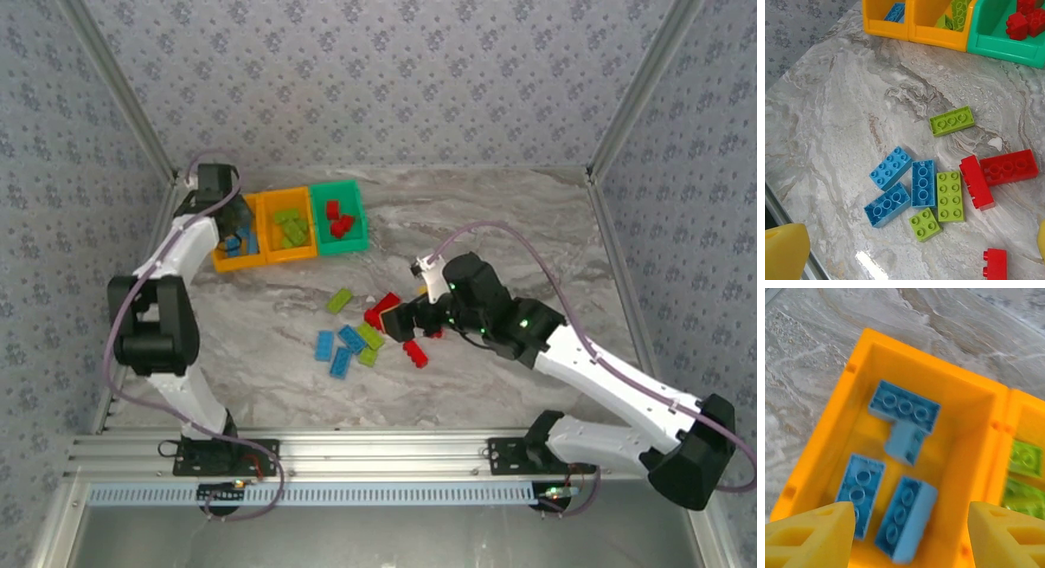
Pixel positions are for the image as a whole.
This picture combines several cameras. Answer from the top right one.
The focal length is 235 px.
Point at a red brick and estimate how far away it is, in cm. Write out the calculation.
Location: (995, 269)
Edges: (983, 267), (1007, 267)
Apparent size = 1007 - 983 = 24 px
Actual size ≈ 2.4 cm
Depth = focal length · actual size / apparent size = 235 · 2.4 / 24 = 23.5 cm
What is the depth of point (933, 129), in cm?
36.4
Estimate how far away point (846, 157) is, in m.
0.402
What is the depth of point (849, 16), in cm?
59.2
